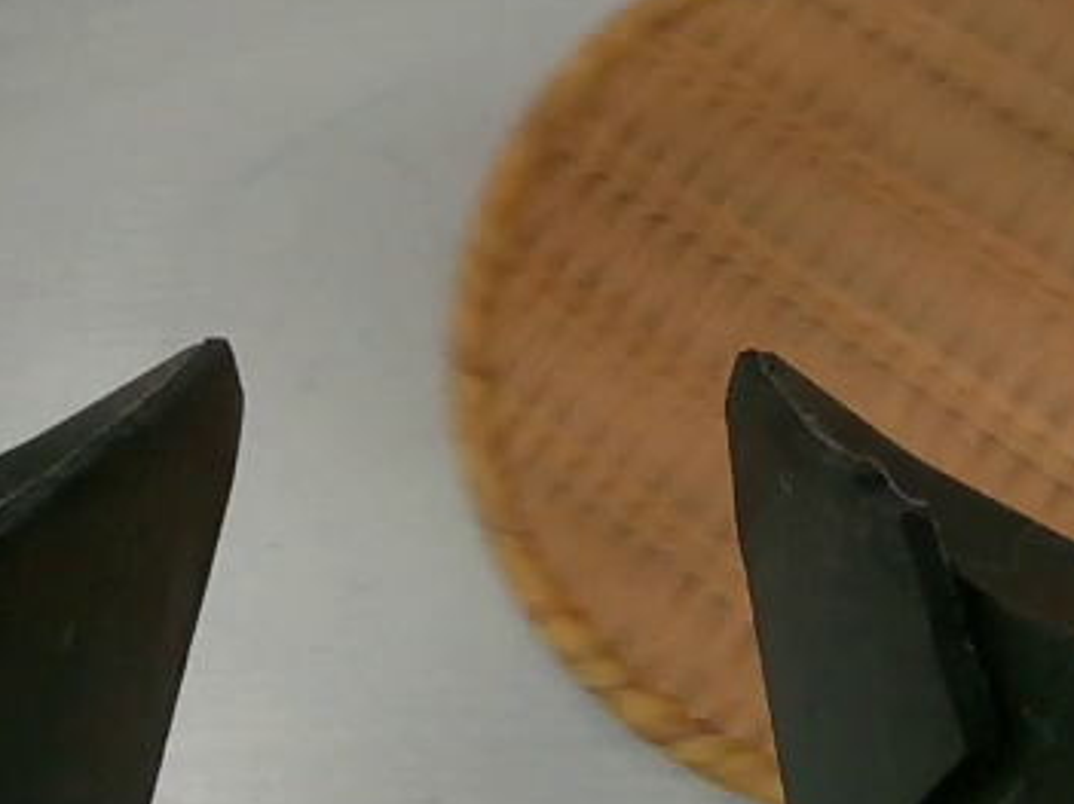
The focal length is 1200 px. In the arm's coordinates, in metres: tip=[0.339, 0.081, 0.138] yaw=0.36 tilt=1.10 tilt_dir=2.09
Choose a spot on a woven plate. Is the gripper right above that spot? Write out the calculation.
Woven plate: pixel (943, 356)
Going straight down, the gripper lands at: (648, 419)
Gap right in the picture ≈ 0.059 m
Gap up in the picture ≈ 0.012 m
Picture right, in the arm's axes = (cos(yaw), sin(yaw)) = (cos(0.36), sin(0.36)) = (0.936, 0.352)
Picture up, in the arm's axes = (-sin(yaw), cos(yaw)) = (-0.352, 0.936)
Move = gap right * picture right + gap up * picture up = 0.059 * (0.936, 0.352) + 0.012 * (-0.352, 0.936) = (0.051, 0.032) m
Goal = tip + move = (0.339, 0.081) + (0.051, 0.032) = (0.390, 0.113) m
Distance to move = sqrt(0.051^2 + 0.032^2) = 0.060 m
Lined up (within 0.02 m)? 0.060 >= 0.02, so no
